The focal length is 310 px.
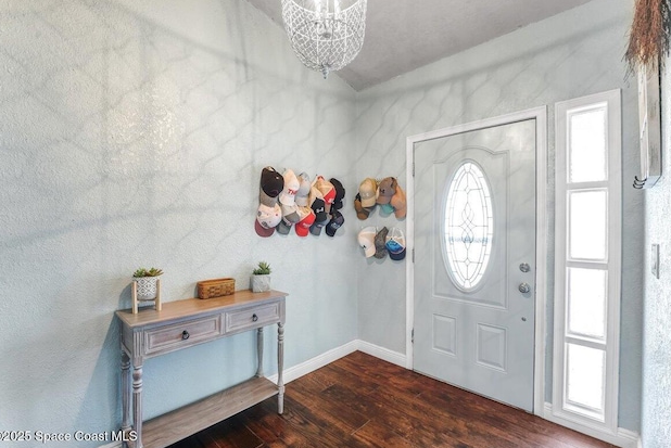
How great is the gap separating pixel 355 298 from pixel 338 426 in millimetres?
1330

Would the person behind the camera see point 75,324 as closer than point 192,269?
Yes

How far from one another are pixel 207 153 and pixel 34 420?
1692 millimetres

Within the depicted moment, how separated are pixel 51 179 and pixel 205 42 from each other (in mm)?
1293

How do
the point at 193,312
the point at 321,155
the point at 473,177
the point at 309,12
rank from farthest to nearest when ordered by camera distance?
the point at 321,155 > the point at 473,177 > the point at 193,312 > the point at 309,12

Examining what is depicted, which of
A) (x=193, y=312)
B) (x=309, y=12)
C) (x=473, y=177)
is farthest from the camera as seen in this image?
(x=473, y=177)

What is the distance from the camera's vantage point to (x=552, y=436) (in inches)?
75.2

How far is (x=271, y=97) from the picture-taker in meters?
2.50

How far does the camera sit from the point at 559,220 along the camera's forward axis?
2.01 meters

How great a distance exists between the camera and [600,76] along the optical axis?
1.87 metres

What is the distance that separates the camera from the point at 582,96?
1.94 m

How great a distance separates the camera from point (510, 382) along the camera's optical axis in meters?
2.22

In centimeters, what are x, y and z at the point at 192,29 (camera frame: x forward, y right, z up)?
(207, -96, 131)

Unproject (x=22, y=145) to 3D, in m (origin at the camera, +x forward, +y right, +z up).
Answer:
(1.50, -1.52, 0.38)

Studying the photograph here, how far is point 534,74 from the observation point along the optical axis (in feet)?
7.00

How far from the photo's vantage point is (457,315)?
2510mm

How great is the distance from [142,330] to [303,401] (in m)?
1.31

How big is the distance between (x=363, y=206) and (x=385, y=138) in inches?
27.7

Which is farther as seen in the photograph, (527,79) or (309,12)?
(527,79)

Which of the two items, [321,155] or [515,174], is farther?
[321,155]

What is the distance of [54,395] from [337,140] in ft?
8.76

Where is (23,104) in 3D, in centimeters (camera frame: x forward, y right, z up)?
(150, -151, 58)

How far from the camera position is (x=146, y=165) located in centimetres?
186
